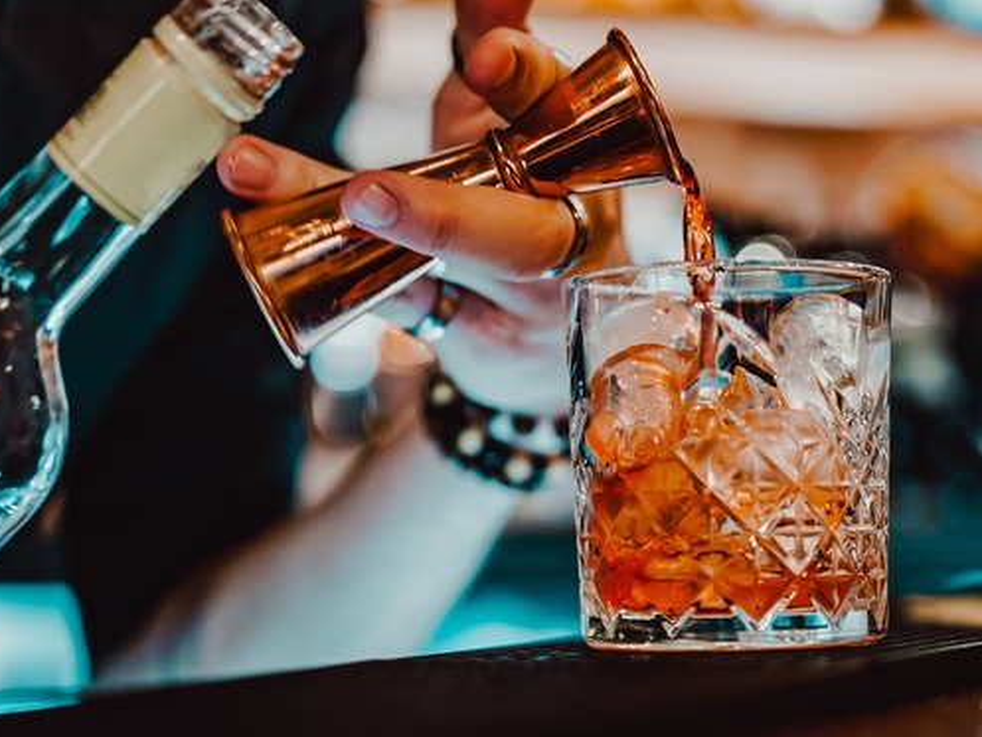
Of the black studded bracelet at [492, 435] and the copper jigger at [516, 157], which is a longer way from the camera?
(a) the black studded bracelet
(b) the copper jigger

a

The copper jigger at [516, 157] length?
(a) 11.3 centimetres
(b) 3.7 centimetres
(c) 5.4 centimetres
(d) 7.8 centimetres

a

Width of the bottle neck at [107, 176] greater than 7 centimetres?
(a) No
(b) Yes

a

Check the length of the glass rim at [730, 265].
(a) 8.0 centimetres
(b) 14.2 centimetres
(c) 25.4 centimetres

a

